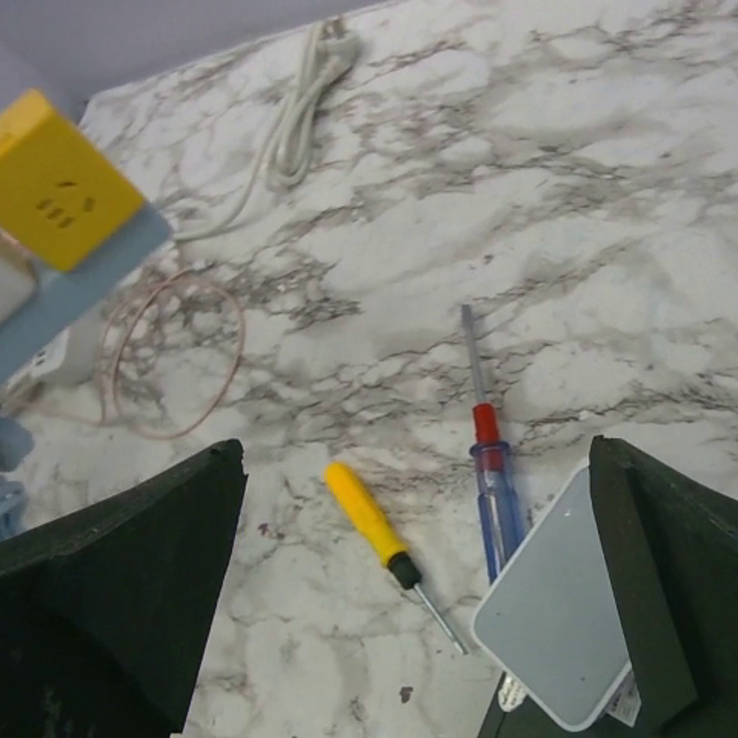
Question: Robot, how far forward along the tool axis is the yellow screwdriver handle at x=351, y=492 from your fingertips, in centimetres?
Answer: Around 10.8 cm to go.

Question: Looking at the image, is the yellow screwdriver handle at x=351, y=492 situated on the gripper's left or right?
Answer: Left, no doubt.

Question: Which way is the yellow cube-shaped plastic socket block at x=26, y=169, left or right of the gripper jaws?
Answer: My answer: left.

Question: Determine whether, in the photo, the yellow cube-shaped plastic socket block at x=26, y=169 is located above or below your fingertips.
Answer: The yellow cube-shaped plastic socket block at x=26, y=169 appears above the fingertips in the photo.

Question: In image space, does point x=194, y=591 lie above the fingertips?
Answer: No.

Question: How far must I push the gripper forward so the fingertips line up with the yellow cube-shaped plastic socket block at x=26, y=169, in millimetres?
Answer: Approximately 154 mm.

